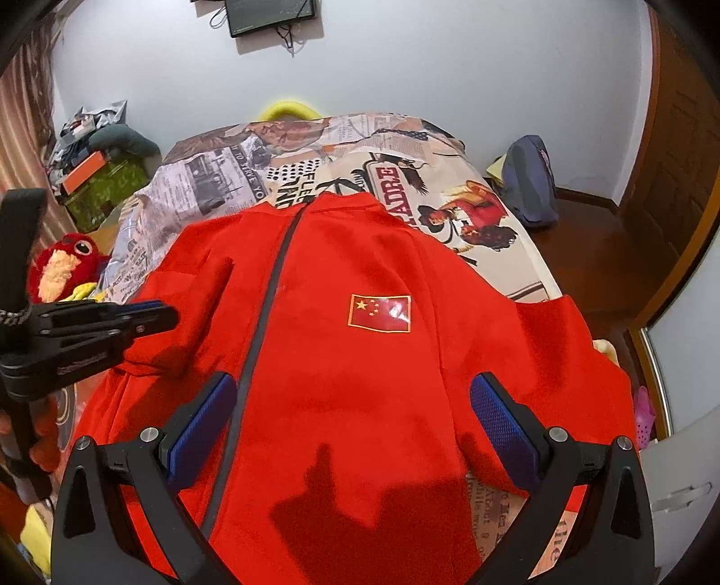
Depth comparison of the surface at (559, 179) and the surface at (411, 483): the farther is the surface at (559, 179).
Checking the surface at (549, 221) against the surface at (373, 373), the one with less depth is the surface at (373, 373).
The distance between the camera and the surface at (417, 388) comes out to 20.5 centimeters.
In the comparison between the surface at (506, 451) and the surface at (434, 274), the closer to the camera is the surface at (506, 451).
